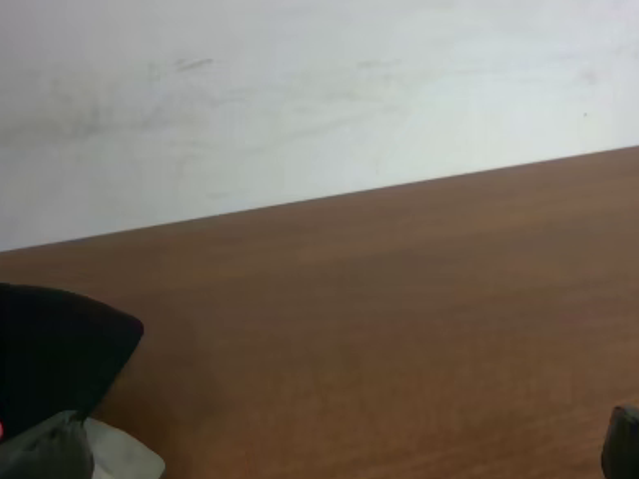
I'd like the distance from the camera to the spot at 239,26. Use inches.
It's 21.6 in away.
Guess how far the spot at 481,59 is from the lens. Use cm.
About 59.2 cm from the camera.
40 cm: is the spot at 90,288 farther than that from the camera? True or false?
True.
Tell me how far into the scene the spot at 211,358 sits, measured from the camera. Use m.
Roughly 0.399 m.
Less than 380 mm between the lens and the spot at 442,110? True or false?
False.
